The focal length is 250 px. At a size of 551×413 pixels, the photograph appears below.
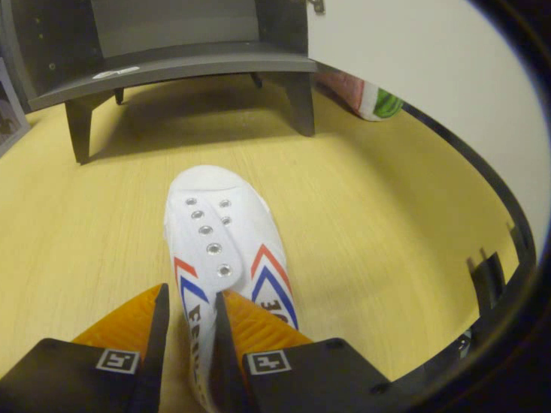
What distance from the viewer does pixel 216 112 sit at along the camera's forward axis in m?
0.400

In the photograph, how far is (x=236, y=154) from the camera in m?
0.324

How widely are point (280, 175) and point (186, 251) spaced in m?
0.179

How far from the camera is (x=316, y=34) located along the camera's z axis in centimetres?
20.9

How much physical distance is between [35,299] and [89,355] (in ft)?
0.643

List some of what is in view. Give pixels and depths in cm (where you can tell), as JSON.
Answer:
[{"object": "shoe cabinet", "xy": [164, 26], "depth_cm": 33.2}, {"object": "white shoe", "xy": [225, 242]}]

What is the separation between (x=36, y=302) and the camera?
0.137 meters

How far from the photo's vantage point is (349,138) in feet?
1.276

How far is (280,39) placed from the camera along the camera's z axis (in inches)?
13.12

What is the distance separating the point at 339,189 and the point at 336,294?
0.147 metres

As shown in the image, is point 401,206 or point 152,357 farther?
point 401,206

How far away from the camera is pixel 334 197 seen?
28.7 cm

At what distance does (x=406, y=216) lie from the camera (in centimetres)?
28.1

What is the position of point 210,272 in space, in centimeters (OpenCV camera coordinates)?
(-4.0, 4.9, 15.0)

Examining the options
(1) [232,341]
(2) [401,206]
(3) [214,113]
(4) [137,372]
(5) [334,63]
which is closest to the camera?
(4) [137,372]

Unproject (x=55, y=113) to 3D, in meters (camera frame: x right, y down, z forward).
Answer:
(-0.537, -0.276, 0.393)

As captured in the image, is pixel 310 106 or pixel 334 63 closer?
pixel 334 63

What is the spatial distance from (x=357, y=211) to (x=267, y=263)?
15.0cm
